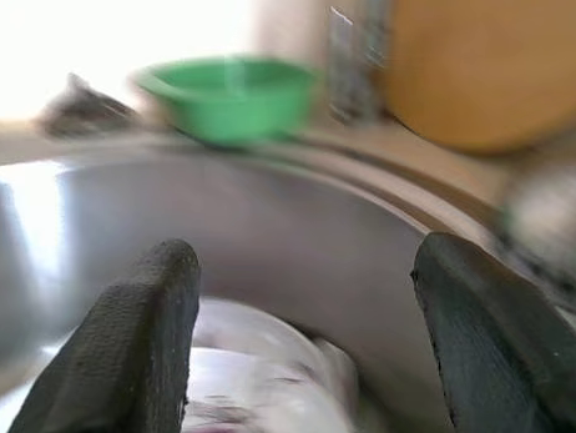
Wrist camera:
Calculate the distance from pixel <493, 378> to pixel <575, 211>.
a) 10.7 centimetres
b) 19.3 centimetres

b) 19.3 centimetres

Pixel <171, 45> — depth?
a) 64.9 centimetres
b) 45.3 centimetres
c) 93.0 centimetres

b) 45.3 centimetres

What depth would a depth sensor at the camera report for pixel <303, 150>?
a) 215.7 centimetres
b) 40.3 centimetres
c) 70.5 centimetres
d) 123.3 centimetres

b) 40.3 centimetres

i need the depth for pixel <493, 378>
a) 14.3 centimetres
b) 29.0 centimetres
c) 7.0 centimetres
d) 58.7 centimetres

c) 7.0 centimetres

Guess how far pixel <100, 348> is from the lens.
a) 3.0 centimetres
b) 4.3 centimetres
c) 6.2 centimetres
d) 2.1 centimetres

c) 6.2 centimetres

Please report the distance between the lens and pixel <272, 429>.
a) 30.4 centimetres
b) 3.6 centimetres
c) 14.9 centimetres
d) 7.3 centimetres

a) 30.4 centimetres

